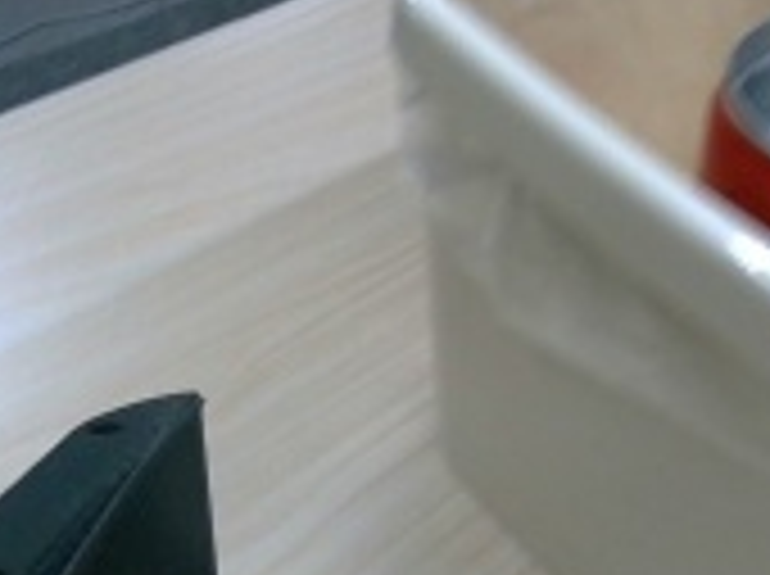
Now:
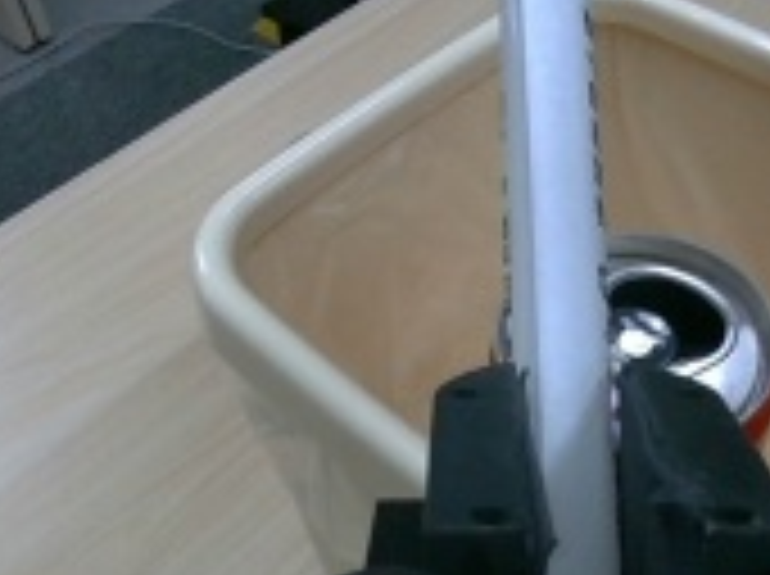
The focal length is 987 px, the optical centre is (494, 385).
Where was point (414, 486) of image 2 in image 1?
[634, 200]
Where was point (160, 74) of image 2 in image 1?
hidden
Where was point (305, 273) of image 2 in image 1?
hidden
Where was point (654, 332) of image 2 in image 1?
out of view
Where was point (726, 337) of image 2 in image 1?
out of view
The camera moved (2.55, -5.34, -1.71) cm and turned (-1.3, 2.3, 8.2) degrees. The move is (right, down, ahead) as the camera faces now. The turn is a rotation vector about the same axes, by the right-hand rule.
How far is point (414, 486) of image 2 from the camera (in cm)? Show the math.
Same point in image 1: (634, 200)
Lens distortion: small
Corrected for the turn = (634, 200) rotated by (1.3, -2.3, -8.2) degrees = (565, 162)
Shift in y = 162 − 486 = -324 px
Pixels from centre = 162 − 385 = -223 px
Depth = (focal length × move down − pixels from centre × move ahead) / shift = (987 × (-5.34) − (-223) × (-1.71)) / (-324) = (-5270.58 − 381.33) / (-324) = -5651.91 / (-324) = 17.4 cm
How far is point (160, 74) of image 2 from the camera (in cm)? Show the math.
Same point in image 1: hidden, so can't triangulate
Estimated depth ≈ 157.9 cm
